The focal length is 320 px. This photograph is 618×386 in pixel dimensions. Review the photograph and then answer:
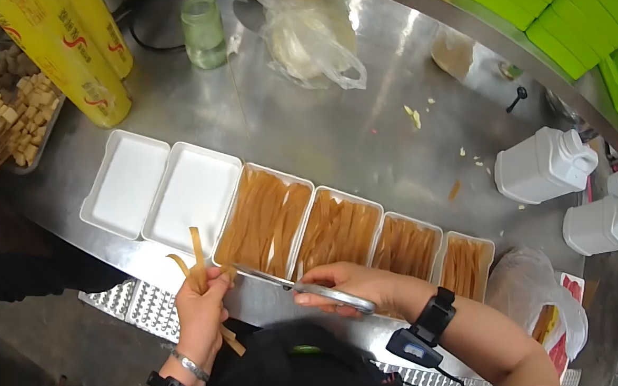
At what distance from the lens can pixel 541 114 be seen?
2.230 feet

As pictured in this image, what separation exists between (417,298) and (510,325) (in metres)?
0.123

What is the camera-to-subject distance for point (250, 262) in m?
0.473

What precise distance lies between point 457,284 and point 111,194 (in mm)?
613

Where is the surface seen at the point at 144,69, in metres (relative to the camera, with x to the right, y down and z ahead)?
(-0.317, -0.247, 0.544)

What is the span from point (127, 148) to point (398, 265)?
19.62 inches

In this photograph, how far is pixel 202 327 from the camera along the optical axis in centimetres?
36.5

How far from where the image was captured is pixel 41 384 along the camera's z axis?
818 mm

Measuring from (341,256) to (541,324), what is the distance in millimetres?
488

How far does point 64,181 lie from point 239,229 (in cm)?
34.9

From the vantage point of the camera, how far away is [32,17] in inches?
8.53

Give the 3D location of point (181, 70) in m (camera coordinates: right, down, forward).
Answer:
(-0.235, -0.234, 0.549)

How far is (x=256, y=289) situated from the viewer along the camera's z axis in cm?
48.4

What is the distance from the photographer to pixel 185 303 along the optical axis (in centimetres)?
38.6

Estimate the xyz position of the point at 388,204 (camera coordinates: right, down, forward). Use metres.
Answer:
(0.141, 0.019, 0.559)

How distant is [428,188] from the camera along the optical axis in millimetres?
576

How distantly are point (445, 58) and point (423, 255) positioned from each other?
40.6 centimetres

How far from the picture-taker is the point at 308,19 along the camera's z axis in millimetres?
456
